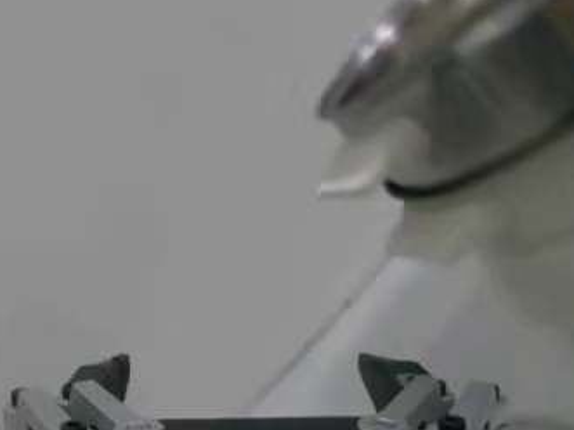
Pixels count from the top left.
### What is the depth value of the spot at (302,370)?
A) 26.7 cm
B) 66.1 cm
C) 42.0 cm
B

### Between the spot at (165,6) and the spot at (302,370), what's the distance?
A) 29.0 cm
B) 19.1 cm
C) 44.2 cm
C

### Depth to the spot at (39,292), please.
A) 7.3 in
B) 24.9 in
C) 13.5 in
B

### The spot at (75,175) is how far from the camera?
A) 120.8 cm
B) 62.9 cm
B

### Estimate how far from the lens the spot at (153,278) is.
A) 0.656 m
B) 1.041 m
A

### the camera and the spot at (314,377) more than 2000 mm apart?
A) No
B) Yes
A

